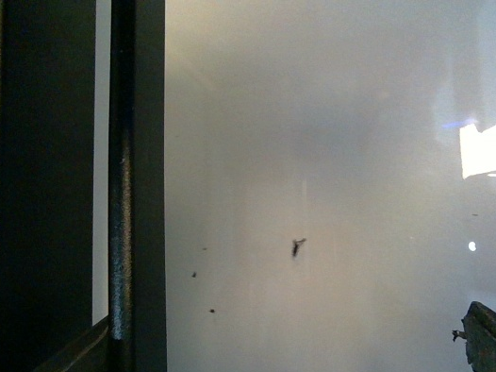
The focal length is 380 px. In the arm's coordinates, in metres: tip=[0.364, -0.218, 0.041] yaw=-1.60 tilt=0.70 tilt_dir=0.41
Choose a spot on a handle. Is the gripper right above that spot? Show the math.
Handle: at (122, 227)
Going straight down, the gripper lands at: (360, 288)
Error right in the image ≈ -0.033 m
Error up in the image ≈ 0.020 m
Image right, in the arm's axes = (cos(yaw), sin(yaw)) = (cos(-1.60), sin(-1.60)) = (-0.029, -1.000)
Image up, in the arm's axes = (-sin(yaw), cos(yaw)) = (1.000, -0.029)
Move = error right * image right + error up * image up = -0.033 * (-0.029, -1.000) + 0.020 * (1.000, -0.029) = (0.021, 0.032) m
New position = tip + move = (0.364, -0.218) + (0.021, 0.032) = (0.385, -0.186) m
Distance to move = sqrt(0.021^2 + 0.032^2) = 0.038 m
Lined up (within 0.02 m)? 0.038 >= 0.02, so no
